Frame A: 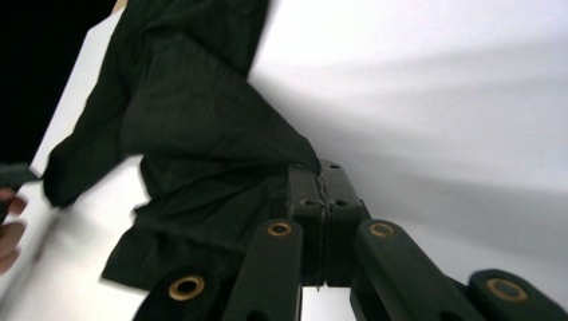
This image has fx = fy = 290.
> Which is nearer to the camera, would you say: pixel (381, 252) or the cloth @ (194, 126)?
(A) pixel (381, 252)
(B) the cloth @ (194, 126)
A
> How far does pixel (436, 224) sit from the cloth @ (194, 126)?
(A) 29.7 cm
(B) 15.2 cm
B
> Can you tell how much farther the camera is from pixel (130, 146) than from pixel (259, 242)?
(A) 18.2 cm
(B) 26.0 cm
A
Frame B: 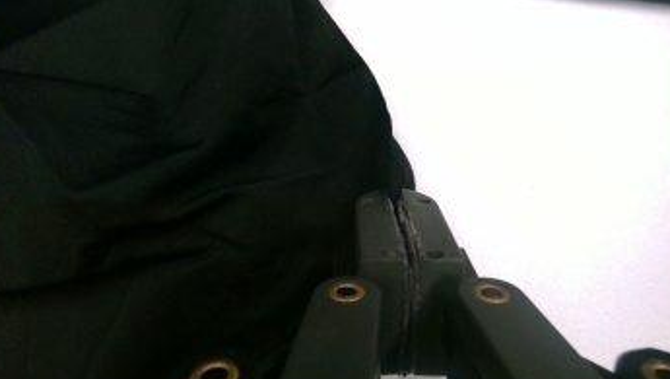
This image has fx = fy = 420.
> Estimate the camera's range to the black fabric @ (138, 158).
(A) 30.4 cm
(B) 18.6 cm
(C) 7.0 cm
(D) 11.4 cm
D
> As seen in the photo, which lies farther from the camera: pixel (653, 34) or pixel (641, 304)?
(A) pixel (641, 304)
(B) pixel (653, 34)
B
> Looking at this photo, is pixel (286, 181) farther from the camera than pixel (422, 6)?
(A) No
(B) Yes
A
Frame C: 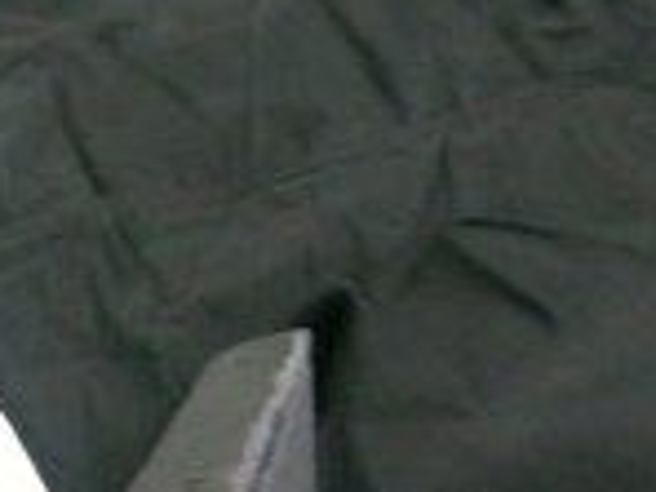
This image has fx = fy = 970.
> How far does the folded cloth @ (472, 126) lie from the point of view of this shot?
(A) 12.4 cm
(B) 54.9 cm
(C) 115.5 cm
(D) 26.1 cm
D
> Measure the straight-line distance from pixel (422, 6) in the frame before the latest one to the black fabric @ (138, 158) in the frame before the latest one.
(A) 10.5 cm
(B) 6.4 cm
A
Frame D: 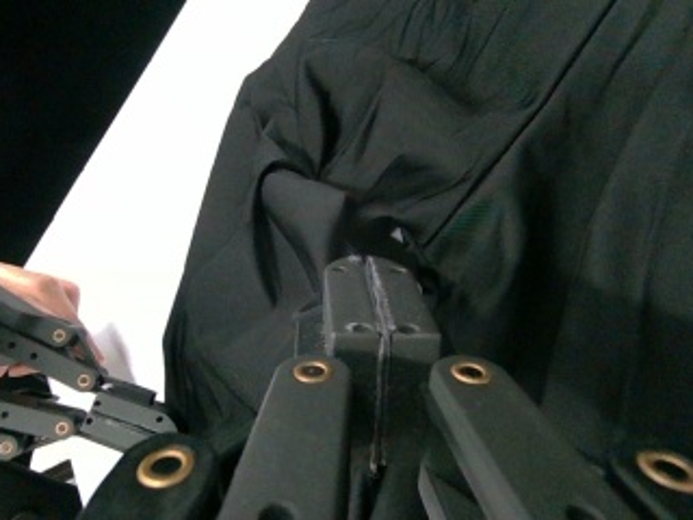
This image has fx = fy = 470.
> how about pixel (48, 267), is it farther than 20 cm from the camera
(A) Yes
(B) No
A
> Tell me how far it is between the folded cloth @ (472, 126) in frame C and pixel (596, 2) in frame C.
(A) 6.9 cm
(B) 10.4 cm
A
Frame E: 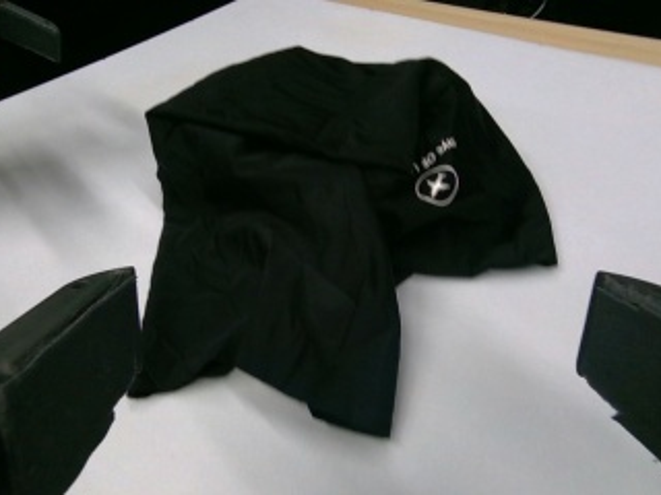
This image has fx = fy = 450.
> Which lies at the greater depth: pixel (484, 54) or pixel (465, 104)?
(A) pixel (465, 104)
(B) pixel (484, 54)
B
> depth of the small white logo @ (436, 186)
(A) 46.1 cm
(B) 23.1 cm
B
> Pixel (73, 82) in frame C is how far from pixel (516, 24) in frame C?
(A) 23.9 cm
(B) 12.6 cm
B
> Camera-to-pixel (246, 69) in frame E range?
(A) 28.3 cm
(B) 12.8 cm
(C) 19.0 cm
A
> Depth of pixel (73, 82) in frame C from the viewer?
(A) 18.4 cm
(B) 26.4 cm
B
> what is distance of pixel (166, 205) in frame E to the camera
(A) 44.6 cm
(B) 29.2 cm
B
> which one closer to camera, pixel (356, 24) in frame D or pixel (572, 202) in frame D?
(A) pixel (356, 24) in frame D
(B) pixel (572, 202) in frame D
B
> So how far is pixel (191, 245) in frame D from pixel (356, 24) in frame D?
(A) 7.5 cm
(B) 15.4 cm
B
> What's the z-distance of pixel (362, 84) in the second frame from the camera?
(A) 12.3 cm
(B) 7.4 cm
A
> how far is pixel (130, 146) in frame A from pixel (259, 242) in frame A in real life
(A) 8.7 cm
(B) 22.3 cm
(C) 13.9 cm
B
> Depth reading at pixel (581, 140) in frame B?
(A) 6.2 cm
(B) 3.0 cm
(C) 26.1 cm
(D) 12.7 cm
D
